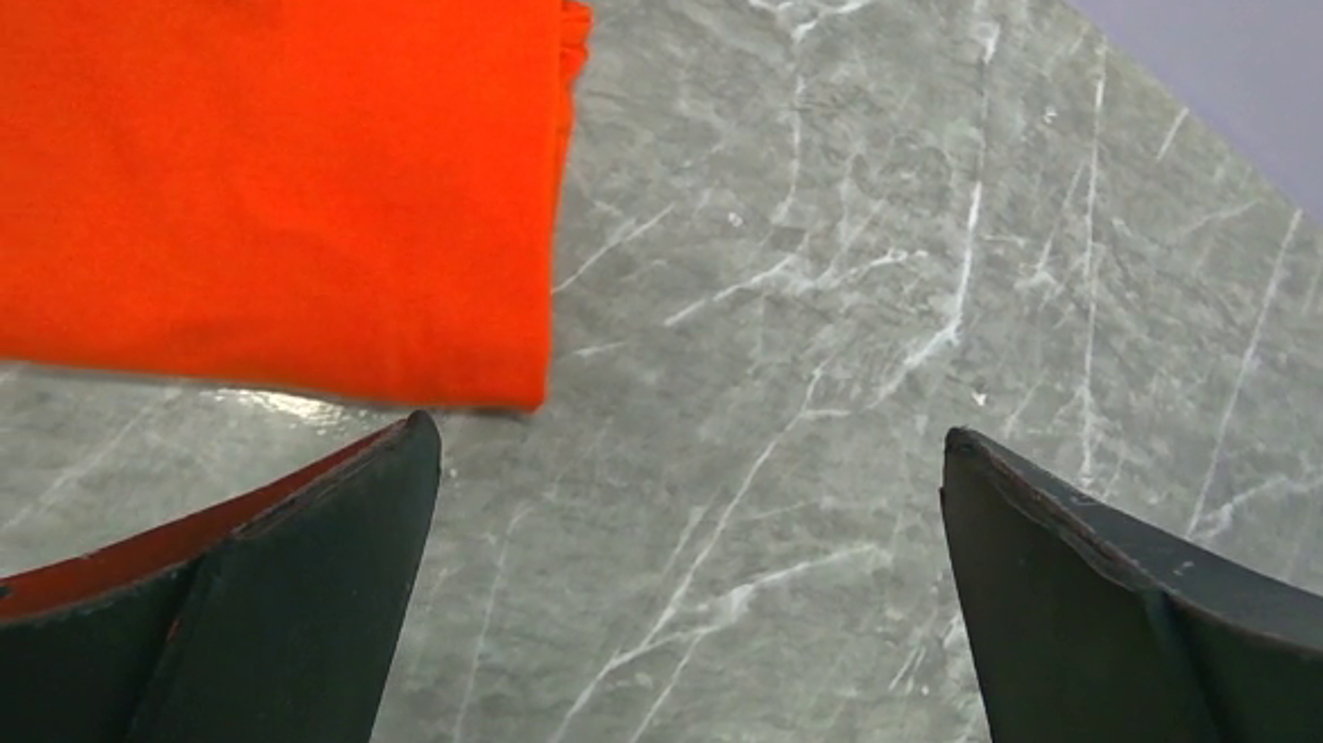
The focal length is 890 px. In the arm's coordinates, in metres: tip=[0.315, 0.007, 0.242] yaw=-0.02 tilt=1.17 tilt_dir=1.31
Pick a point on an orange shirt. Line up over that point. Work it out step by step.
Orange shirt: at (250, 107)
Where the gripper would land: (410, 494)
Offset right in the image: about -0.073 m
Offset up in the image: about 0.130 m
Image right, in the arm's axes = (cos(yaw), sin(yaw)) = (cos(-0.02), sin(-0.02)) = (1.000, -0.020)
Image up, in the arm's axes = (-sin(yaw), cos(yaw)) = (0.020, 1.000)
Move = offset right * image right + offset up * image up = -0.073 * (1.000, -0.020) + 0.130 * (0.020, 1.000) = (-0.070, 0.131) m
Goal = tip + move = (0.315, 0.007) + (-0.070, 0.131) = (0.245, 0.138) m
Length of the move = sqrt((-0.070)^2 + 0.131^2) = 0.149 m
Lined up before moving (within 0.02 m)? 0.149 >= 0.02, so no
